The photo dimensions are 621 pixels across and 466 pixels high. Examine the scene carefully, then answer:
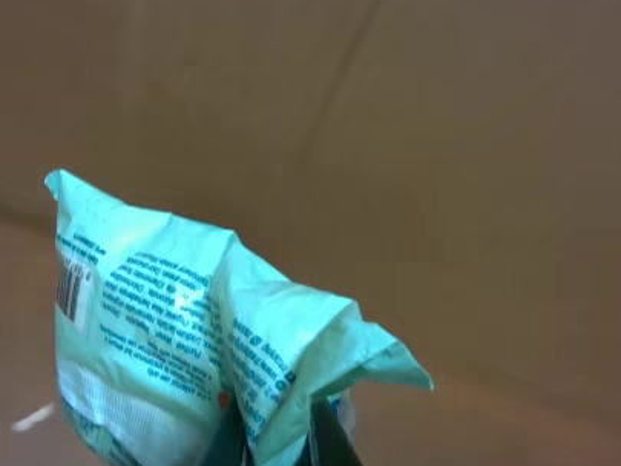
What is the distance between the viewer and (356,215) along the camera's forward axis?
1.381 ft

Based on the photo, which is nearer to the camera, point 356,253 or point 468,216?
point 468,216

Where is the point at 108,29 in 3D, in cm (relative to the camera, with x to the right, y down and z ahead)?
(-13.5, -13.5, 32.3)

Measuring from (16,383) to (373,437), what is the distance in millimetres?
314

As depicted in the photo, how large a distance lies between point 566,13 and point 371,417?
1.194 feet

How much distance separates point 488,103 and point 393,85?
63mm

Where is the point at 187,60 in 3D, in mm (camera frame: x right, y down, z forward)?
(-83, -117, 333)

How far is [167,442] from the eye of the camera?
10.0 centimetres

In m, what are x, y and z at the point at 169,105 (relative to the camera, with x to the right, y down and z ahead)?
(-0.104, -0.094, 0.362)

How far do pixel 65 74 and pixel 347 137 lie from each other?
21.1cm

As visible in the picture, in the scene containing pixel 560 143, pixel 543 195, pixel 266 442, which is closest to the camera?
pixel 266 442

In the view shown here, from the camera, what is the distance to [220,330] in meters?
0.097

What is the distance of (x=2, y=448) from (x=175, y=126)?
27.4 cm

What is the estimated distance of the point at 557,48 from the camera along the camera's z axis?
299 mm

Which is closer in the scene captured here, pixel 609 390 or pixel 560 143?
pixel 560 143

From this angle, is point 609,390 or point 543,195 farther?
point 609,390

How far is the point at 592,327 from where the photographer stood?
1.606 feet

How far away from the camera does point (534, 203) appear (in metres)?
0.386

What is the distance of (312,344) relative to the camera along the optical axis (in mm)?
89

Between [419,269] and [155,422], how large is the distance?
1.255ft

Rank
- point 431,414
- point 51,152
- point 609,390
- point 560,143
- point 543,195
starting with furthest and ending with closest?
point 609,390 → point 431,414 → point 51,152 → point 543,195 → point 560,143

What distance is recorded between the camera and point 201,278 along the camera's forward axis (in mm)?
104

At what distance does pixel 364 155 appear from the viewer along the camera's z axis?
0.373m
